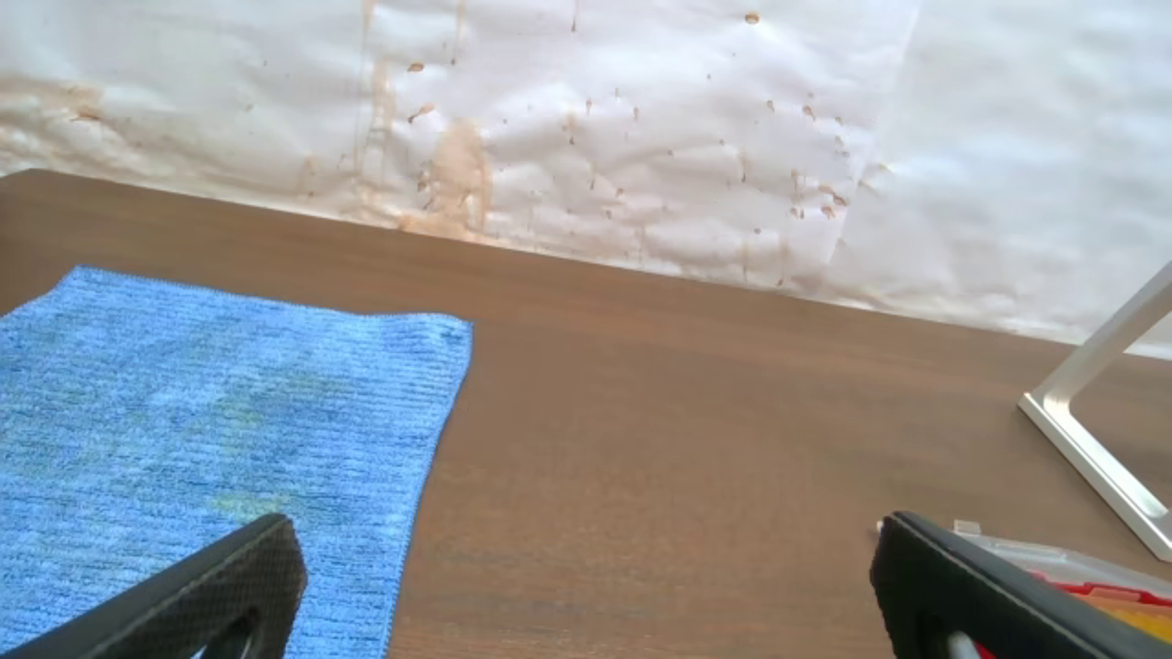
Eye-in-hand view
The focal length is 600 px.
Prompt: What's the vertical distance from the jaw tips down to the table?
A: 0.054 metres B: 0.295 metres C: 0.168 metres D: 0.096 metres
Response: C: 0.168 metres

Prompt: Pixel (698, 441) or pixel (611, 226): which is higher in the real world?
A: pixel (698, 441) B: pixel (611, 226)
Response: B: pixel (611, 226)

